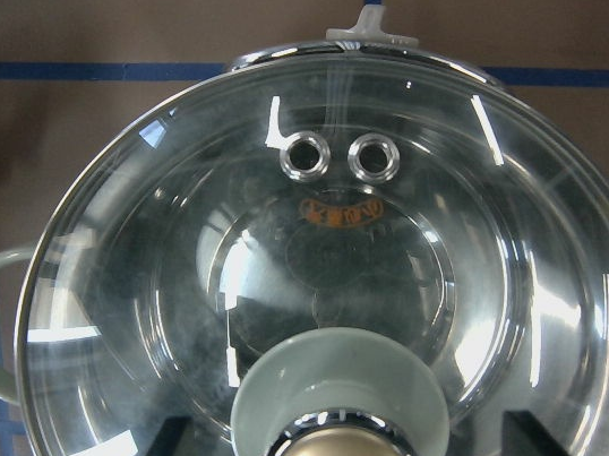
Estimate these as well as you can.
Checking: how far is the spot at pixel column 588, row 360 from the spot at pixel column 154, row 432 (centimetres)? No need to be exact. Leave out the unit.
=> 18
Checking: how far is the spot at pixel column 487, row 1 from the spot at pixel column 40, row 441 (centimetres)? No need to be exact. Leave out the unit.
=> 30
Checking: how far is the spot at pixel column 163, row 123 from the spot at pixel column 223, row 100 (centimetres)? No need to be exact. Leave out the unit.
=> 2
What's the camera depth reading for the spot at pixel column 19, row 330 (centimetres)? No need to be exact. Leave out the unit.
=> 19
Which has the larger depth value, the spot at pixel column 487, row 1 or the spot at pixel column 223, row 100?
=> spot at pixel column 487, row 1
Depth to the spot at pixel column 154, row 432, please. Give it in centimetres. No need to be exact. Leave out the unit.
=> 23
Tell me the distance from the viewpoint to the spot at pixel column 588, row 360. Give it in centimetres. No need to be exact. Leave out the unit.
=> 20
